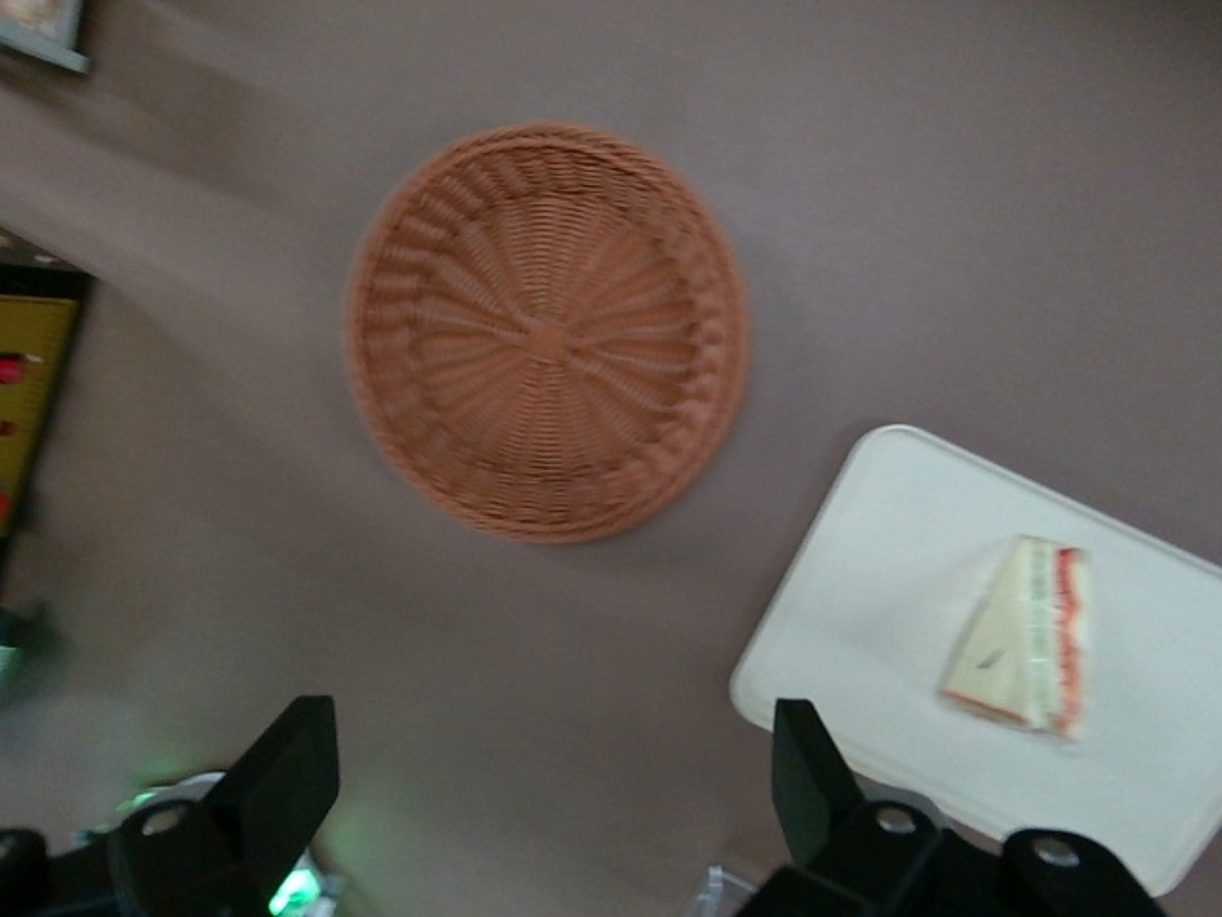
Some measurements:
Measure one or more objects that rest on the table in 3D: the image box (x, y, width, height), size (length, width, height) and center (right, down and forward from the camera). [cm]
round wicker basket: [348, 124, 400, 419], [28.4, 28.3, 5.8], [-4.7, -8.6, 55.2] cm

